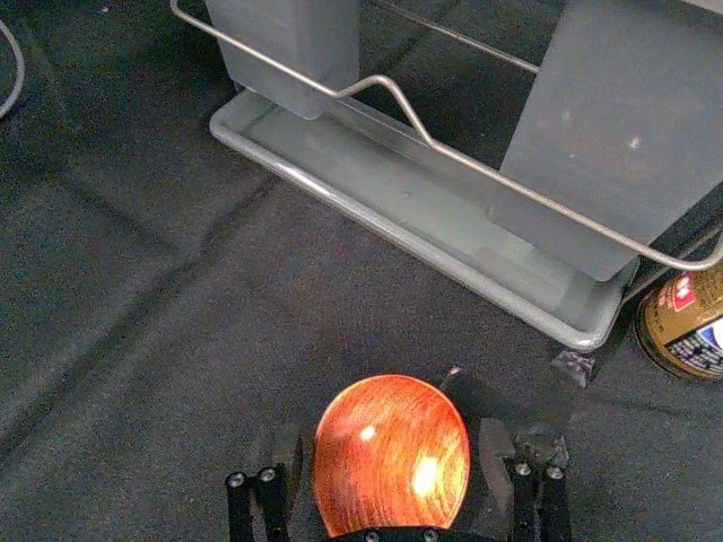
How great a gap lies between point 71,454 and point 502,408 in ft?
0.63

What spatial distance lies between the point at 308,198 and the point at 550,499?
18.3 centimetres

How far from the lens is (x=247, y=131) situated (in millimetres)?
259

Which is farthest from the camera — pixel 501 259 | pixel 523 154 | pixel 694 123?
pixel 501 259

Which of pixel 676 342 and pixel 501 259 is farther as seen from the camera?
pixel 501 259

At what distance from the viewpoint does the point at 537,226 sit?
0.588 ft

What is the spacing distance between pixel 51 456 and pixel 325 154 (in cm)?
20.0

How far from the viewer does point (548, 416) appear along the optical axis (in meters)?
0.20

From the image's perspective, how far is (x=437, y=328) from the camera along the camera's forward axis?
218 millimetres

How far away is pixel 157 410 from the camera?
203 mm

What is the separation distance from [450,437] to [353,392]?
4.1 cm

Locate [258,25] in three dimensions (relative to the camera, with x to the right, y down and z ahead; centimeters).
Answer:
(-4.3, -10.3, 18.5)

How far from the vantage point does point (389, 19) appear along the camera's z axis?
325 mm

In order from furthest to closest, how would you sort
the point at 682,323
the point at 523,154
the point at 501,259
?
the point at 501,259 > the point at 682,323 > the point at 523,154

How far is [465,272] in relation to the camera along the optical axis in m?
0.21

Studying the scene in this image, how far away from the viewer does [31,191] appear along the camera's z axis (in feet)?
0.83

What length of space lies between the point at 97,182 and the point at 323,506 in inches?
8.54

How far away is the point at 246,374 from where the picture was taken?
0.690ft

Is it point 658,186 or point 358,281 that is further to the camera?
point 358,281

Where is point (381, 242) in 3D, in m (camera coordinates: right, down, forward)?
(0.011, -0.016, 0.236)

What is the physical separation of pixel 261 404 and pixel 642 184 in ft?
0.57

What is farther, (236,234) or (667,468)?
(236,234)

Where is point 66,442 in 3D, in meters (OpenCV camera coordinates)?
(-0.132, 0.076, 0.197)
